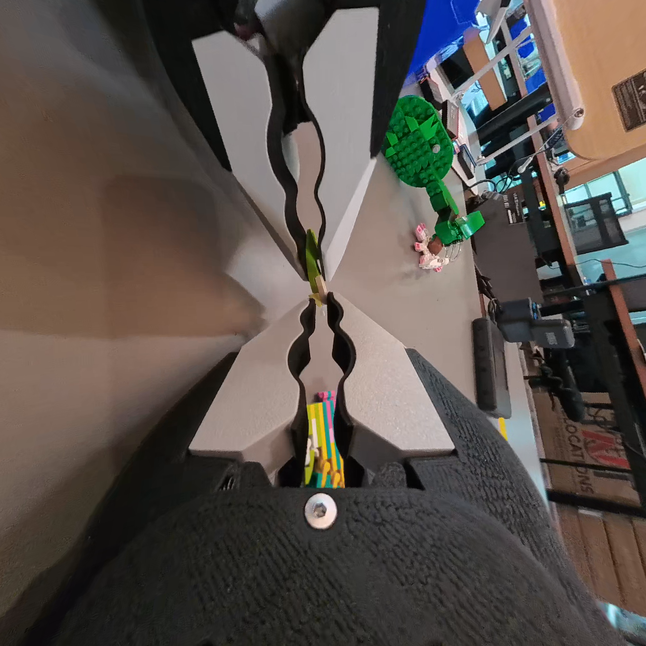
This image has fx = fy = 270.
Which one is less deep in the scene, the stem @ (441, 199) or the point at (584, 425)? stem @ (441, 199)
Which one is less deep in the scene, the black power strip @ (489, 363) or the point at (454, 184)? black power strip @ (489, 363)
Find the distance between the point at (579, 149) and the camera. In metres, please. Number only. 0.426
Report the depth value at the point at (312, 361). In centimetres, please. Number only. 17.8
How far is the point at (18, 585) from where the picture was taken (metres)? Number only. 0.082
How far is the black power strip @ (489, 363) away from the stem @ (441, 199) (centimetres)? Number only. 21.5
